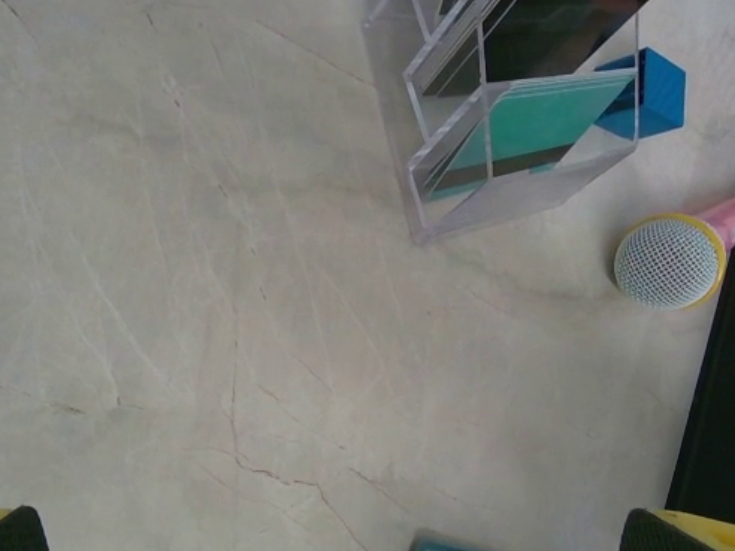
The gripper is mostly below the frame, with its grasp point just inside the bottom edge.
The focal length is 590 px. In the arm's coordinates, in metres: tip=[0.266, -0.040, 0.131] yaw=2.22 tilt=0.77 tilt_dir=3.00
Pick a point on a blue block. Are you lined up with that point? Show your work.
Blue block: at (659, 75)
Going straight down, the gripper lands at: (127, 448)
Gap right in the image ~ 0.255 m
Gap up in the image ~ 0.173 m
Image right, in the arm's axes = (cos(yaw), sin(yaw)) = (cos(2.22), sin(2.22)) = (-0.605, 0.797)
Image up, in the arm's axes = (-sin(yaw), cos(yaw)) = (-0.797, -0.605)
Move = gap right * image right + gap up * image up = 0.255 * (-0.605, 0.797) + 0.173 * (-0.797, -0.605) = (-0.292, 0.099) m
Target = tip + move = (0.266, -0.040) + (-0.292, 0.099) = (-0.026, 0.059) m
Distance to move = sqrt((-0.292)**2 + 0.099**2) = 0.308 m
Lined up (within 0.02 m)? 0.308 >= 0.02, so no
